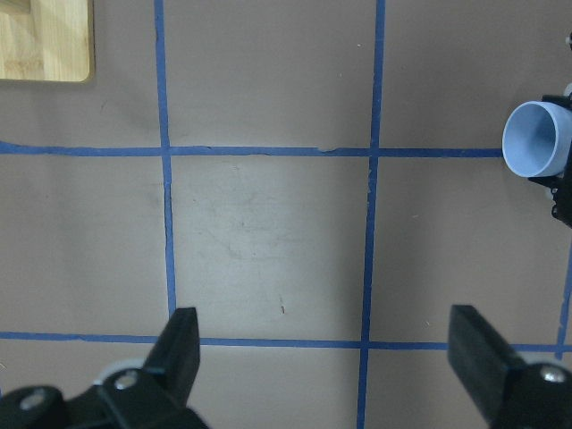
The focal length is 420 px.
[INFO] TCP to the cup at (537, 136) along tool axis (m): 0.308
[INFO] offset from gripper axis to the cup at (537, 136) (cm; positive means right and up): 24.1, 6.0
